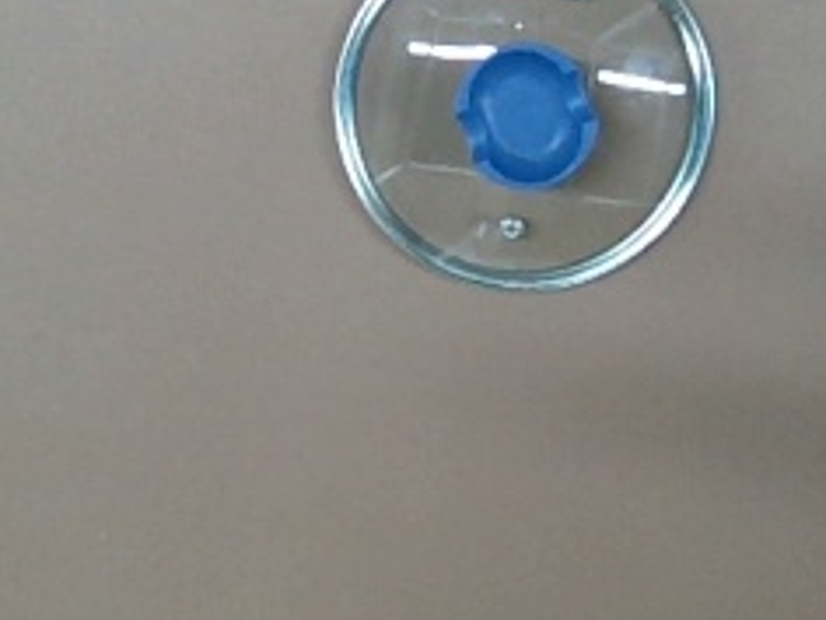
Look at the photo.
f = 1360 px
Question: For my lab report, what is the width of the blue lid knob at (526, 117)? Answer in millimeters.
Answer: 53 mm

Question: How far away from the viewer does the blue lid knob at (526, 117) sit? Answer in millimeters.
Answer: 569 mm

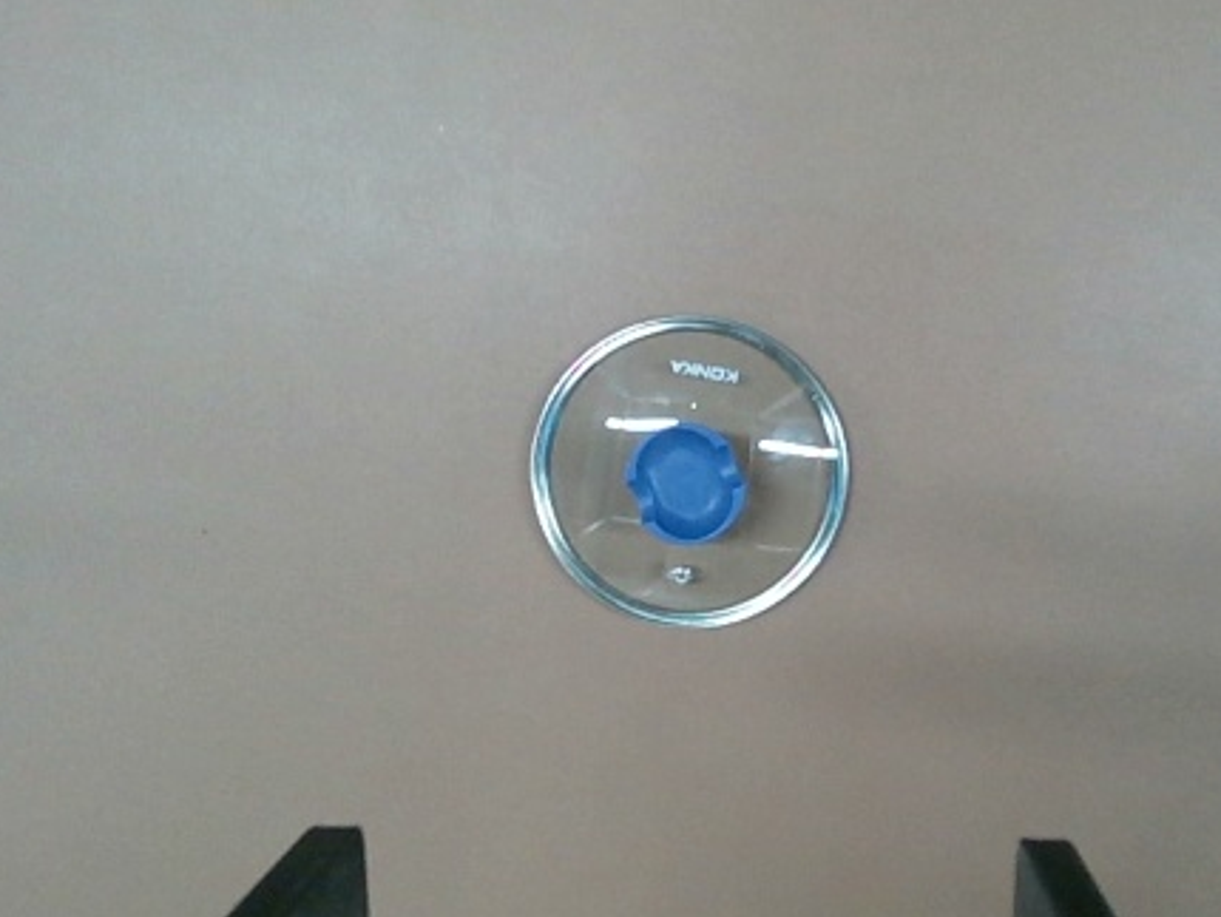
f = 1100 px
Question: For my lab report, what is the width of the blue knob at (685, 481)? Answer in millimeters.
Answer: 51 mm

Question: How far away from the viewer does the blue knob at (685, 481) sit? Answer in millimeters.
Answer: 551 mm

